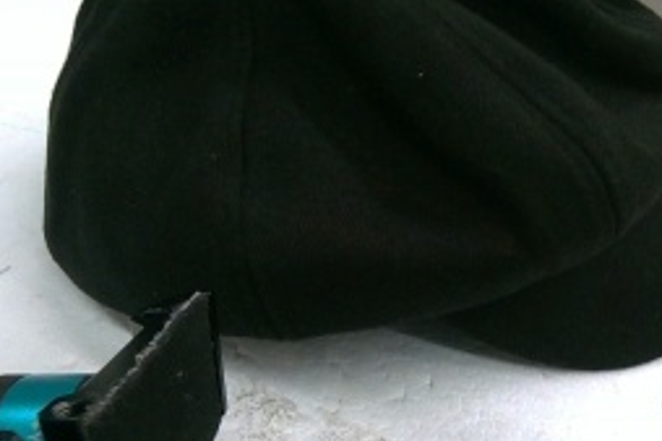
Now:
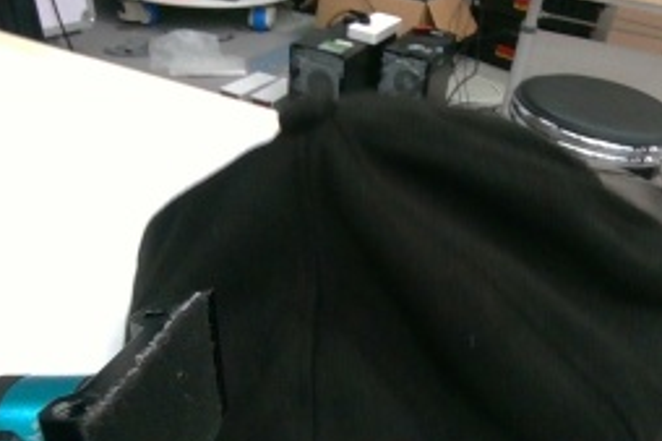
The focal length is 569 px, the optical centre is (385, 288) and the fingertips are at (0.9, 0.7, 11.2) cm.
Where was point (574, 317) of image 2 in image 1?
[540, 63]
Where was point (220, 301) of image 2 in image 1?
[143, 68]
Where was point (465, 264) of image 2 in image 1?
[413, 3]
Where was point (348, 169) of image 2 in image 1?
out of view
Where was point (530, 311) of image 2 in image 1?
[488, 52]
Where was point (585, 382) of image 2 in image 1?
[551, 123]
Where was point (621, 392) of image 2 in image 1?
[593, 138]
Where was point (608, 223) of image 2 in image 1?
out of view
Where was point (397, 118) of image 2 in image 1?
out of view
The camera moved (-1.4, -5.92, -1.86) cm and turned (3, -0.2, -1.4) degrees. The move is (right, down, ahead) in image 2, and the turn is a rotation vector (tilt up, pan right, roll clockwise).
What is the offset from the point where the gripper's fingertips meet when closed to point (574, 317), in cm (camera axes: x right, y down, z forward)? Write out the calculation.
In image 1: (540, 63)
Lens distortion: small
Without the rotation = (540, 63) rotated by (-3, 0.2, 1.4) degrees = (544, 100)
Disparity in y = 100 - 317 = -217 px
Pixels from centre = 100 - 288 = -188 px
Depth = (focal length * move down - pixels from centre * move ahead) / disparity = (569 * (-5.92) - (-188) * (-1.86)) / (-217) = (-3368.48 - 349.68) / (-217) = -3718.16 / (-217) = 17.1 cm
Right of the camera = (x - centre x) * depth / focal length = (574 - 385) * 17.1 / 569 = 5.7 cm
Down from the camera = (y - centre y) * depth / focal length = (317 - 288) * 17.1 / 569 = 0.9 cm
Offset = (right, down, depth) - fingertips = (5.7, 0.9, 17.1) - (0.9, 0.7, 11.2) = (4.8, 0.2, 5.9) cm
Would closing now pinch that exact spot? no
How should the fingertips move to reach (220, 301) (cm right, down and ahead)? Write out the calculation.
In image 1: (143, 68)
Lens distortion: small
Without the rotation = (143, 68) rotated by (-3, 0.2, 1.4) degrees = (155, 96)
Disparity in y = 96 - 301 = -205 px
Pixels from centre = 96 - 288 = -192 px
Depth = (focal length * move down - pixels from centre * move ahead) / disparity = (569 * (-5.92) - (-192) * (-1.86)) / (-205) = (-3368.48 - 357.12) / (-205) = -3725.6 / (-205) = 18.2 cm
Right of the camera = (x - centre x) * depth / focal length = (220 - 385) * 18.2 / 569 = -5.3 cm
Down from the camera = (y - centre y) * depth / focal length = (301 - 288) * 18.2 / 569 = 0.4 cm
Offset = (right, down, depth) - fingertips = (-5.3, 0.4, 18.2) - (0.9, 0.7, 11.2) = (-6.2, -0.3, 7.0) cm
Would closing now pinch that exact spot? no
